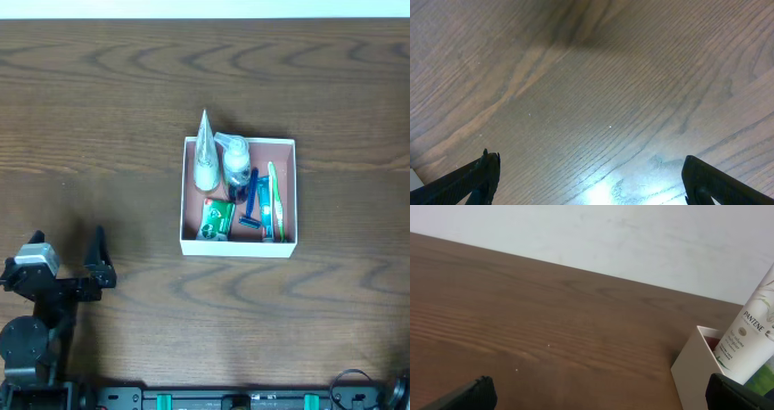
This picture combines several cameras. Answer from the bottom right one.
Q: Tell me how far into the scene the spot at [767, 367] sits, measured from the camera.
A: Approximately 10.3 in.
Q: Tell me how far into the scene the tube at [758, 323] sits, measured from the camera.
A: Approximately 9.2 in.
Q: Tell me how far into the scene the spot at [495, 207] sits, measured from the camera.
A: Approximately 21.1 in.
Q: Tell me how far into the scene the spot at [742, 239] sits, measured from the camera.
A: Approximately 22.0 in.
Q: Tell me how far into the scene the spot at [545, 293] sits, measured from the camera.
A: Approximately 18.5 in.
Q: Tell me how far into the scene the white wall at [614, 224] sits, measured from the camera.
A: Approximately 21.6 in.
